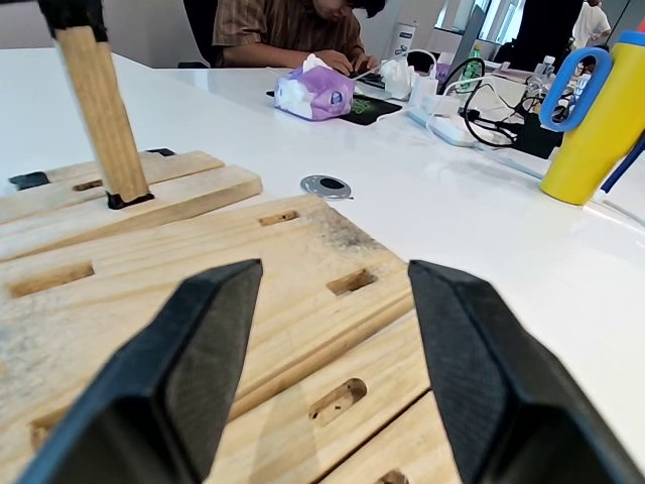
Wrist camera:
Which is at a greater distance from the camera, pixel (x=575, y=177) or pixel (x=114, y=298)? pixel (x=575, y=177)
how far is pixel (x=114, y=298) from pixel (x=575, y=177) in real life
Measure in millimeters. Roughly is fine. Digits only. 545
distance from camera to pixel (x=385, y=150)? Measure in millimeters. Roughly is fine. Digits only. 494
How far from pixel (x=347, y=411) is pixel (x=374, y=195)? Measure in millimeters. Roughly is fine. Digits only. 271
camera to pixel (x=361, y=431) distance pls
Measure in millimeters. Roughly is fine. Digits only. 127
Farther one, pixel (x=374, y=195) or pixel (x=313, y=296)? pixel (x=374, y=195)
